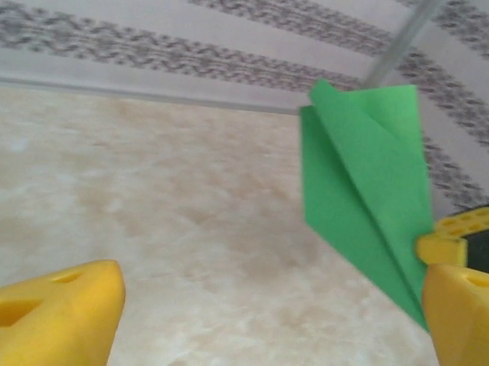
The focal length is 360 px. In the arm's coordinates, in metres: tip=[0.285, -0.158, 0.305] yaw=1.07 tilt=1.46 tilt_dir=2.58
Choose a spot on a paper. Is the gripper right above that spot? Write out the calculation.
Paper: pixel (364, 164)
Spot straight below the gripper: below the image
Gap right in the image ~ 0.094 m
Gap up in the image ~ 0.157 m
Image right, in the arm's axes = (cos(yaw), sin(yaw)) = (cos(1.07), sin(1.07)) = (0.480, 0.877)
Image up, in the arm's axes = (-sin(yaw), cos(yaw)) = (-0.877, 0.480)
Move = gap right * image right + gap up * image up = 0.094 * (0.480, 0.877) + 0.157 * (-0.877, 0.480) = (-0.093, 0.158) m
New position = tip + move = (0.285, -0.158) + (-0.093, 0.158) = (0.192, 0.000) m
Length of the move = sqrt((-0.093)**2 + 0.158**2) = 0.183 m
Lined up (within 0.02 m)? 0.183 >= 0.02, so no
